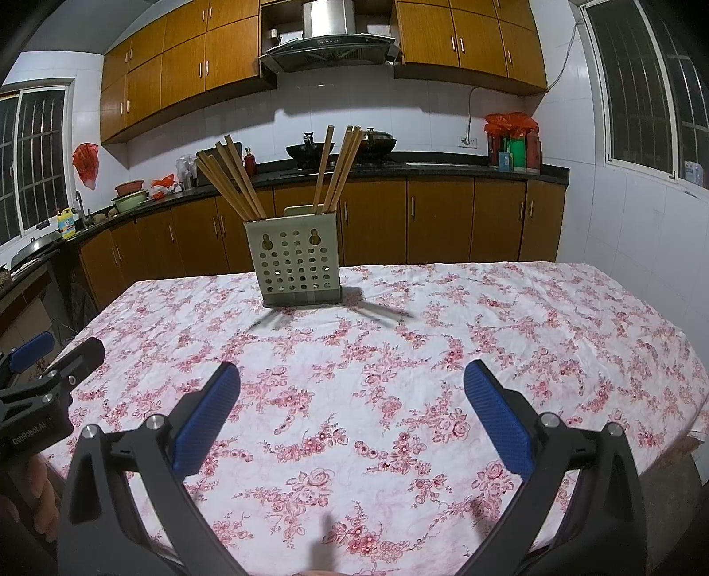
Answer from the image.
**If I'm looking through this camera, how far away is the point at x=357, y=71? In inches, please.**
60.1 inches.

**If I'm looking through this camera, how far away is the point at x=278, y=491? In inches, please.**
6.5 inches.

**If I'm looking through this camera, how far away is the point at x=438, y=73? In inches, please.**
53.5 inches.

